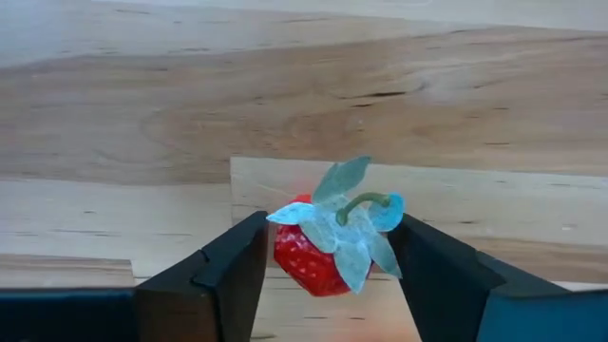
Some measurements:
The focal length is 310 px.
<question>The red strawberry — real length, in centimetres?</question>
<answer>2.4 cm.</answer>
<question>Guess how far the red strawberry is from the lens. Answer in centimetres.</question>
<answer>8.2 cm.</answer>
